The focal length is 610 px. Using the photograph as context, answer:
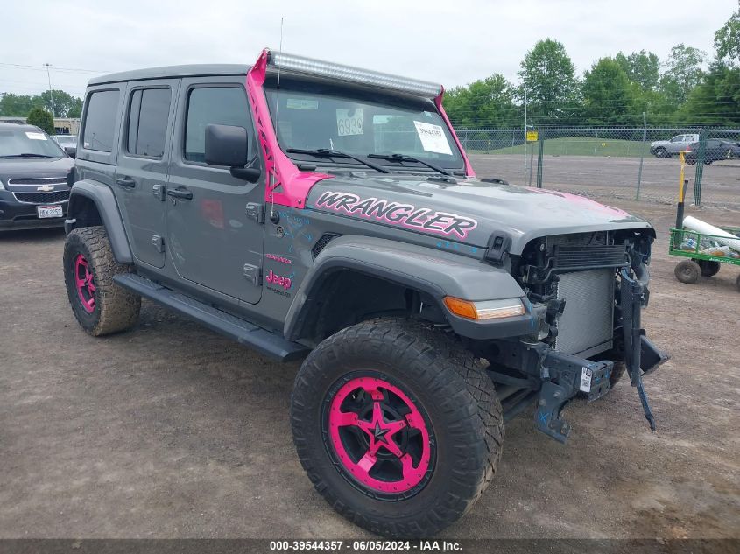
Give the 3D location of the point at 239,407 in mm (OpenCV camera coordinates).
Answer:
(-847, 847, 3984)

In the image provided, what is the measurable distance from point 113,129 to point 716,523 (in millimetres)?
4772

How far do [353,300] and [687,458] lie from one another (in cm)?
211

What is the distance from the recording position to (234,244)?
142 inches

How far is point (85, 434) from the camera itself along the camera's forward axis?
356 centimetres

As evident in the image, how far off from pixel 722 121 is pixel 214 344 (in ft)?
151

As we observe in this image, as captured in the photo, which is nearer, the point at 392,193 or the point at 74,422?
the point at 392,193

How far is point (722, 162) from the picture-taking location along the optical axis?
24.5 m

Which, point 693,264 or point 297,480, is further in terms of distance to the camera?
point 693,264

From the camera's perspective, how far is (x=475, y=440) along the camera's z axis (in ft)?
7.93

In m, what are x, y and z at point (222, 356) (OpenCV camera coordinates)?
(-1.16, 0.63, 4.82)

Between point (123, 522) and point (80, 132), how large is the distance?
3.76 meters

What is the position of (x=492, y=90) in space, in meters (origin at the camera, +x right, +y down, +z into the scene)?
(13.79, -20.98, 69.00)

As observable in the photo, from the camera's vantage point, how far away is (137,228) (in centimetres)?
451

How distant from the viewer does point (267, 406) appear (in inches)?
158

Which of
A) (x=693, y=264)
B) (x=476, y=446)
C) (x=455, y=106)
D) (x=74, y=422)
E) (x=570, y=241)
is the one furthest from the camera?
(x=455, y=106)

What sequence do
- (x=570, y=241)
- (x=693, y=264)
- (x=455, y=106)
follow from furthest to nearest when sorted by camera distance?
(x=455, y=106) > (x=693, y=264) > (x=570, y=241)

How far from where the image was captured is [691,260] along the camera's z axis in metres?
7.48

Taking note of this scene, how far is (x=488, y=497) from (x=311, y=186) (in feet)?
5.99

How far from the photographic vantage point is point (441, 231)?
2709 millimetres

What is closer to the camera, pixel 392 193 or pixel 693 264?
pixel 392 193

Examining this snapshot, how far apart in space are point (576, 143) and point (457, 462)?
3021 cm

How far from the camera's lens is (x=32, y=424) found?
12.0 ft
